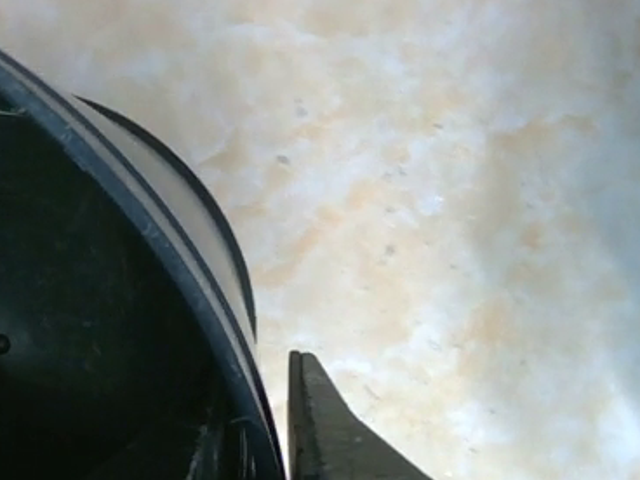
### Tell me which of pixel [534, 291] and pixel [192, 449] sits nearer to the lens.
pixel [192, 449]

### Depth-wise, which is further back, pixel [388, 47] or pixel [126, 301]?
pixel [388, 47]

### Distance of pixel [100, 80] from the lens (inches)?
13.6 inches

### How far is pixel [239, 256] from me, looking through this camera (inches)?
14.3 inches

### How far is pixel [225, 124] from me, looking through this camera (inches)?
14.0 inches

